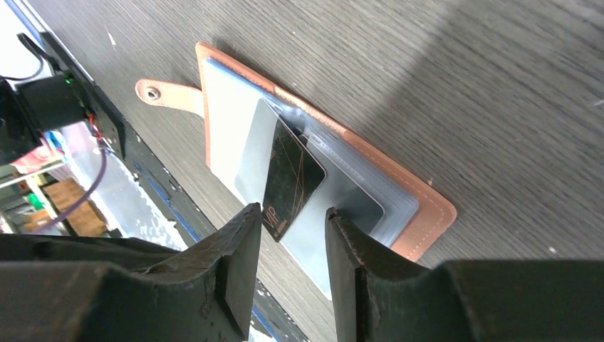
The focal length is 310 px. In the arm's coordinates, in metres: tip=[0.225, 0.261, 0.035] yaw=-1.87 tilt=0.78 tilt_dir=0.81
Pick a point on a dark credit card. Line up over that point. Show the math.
Dark credit card: pixel (296, 172)
Going straight down, the gripper lands at: (311, 198)
Gap right in the picture ≈ -0.011 m
Gap up in the picture ≈ 0.011 m
Picture right, in the arm's axes = (cos(yaw), sin(yaw)) = (cos(-1.87), sin(-1.87)) = (-0.295, -0.956)
Picture up, in the arm's axes = (-sin(yaw), cos(yaw)) = (0.956, -0.295)
Move = gap right · picture right + gap up · picture up = -0.011 · (-0.295, -0.956) + 0.011 · (0.956, -0.295) = (0.014, 0.007) m
Goal = tip + move = (0.225, 0.261) + (0.014, 0.007) = (0.239, 0.268) m
Distance to move = √(0.014² + 0.007²) = 0.016 m
Lined up before the move (within 0.02 m)? 0.016 < 0.02, so yes
